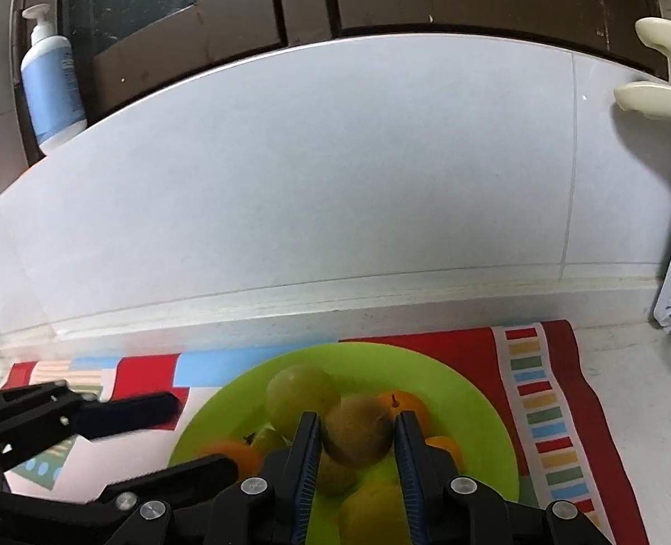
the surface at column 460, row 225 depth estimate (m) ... 0.25
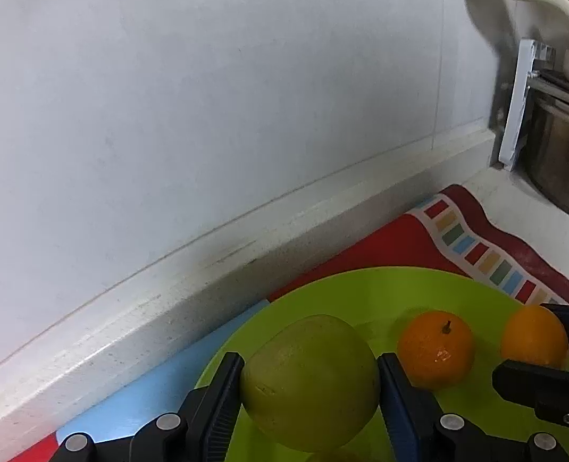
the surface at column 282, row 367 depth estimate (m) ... 0.09
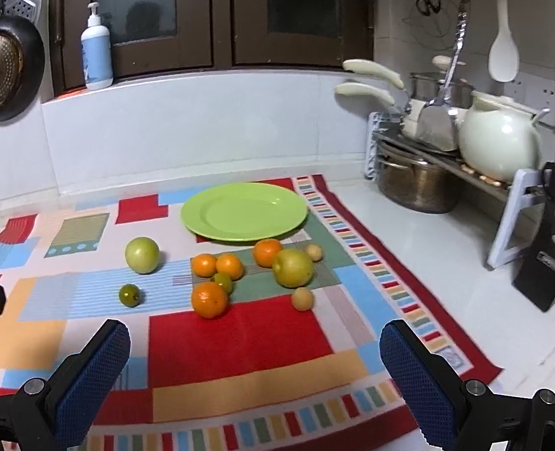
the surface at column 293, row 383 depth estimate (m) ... 0.26
